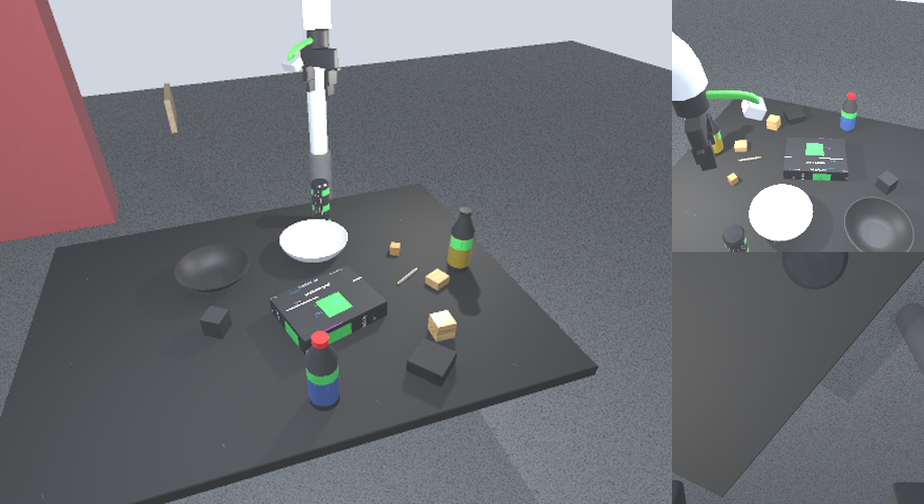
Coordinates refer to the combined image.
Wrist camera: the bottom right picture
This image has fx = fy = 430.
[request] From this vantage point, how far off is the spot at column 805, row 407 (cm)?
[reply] Approximately 135.2 cm.
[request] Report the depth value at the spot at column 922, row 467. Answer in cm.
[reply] Around 147.0 cm.
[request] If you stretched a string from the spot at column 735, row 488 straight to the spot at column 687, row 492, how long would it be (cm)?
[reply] Looks like 17.3 cm.
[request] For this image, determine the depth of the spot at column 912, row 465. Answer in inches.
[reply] Approximately 57.7 in.
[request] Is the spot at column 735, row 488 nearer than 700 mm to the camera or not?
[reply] no
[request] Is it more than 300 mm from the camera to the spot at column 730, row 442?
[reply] yes
